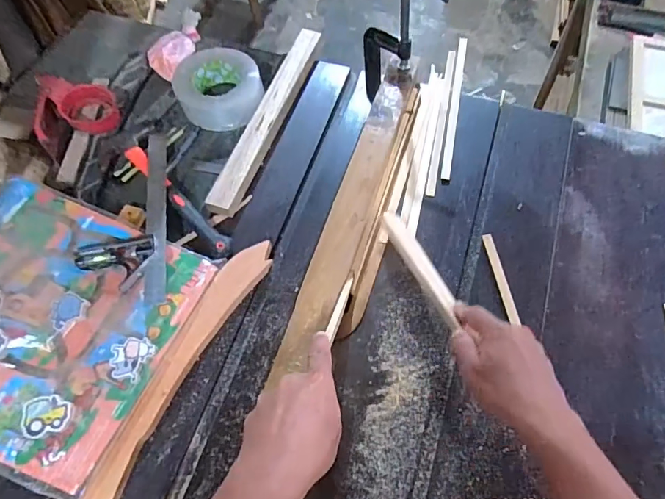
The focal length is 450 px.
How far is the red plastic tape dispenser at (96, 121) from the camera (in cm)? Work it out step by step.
Opposite edges: (58, 77), (58, 165)
Physical size ≈ 13.3 cm
Apparent size = 165 - 77 = 88 px
Depth = focal length * physical size / apparent size = 450 * 13.3 / 88 = 68.0 cm
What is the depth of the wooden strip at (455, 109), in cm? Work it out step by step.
Opposite edges: (462, 37), (444, 181)
Physical size ≈ 24.1 cm
Apparent size = sqrt((462 - 444)^2 + (181 - 37)^2) = 145 px
Depth = focal length * physical size / apparent size = 450 * 24.1 / 145 = 74.8 cm
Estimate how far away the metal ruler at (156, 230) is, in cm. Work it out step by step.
Opposite edges: (157, 134), (154, 304)
Physical size ≈ 23.3 cm
Apparent size = sqrt((157 - 154)^2 + (304 - 134)^2) = 170 px
Depth = focal length * physical size / apparent size = 450 * 23.3 / 170 = 61.7 cm
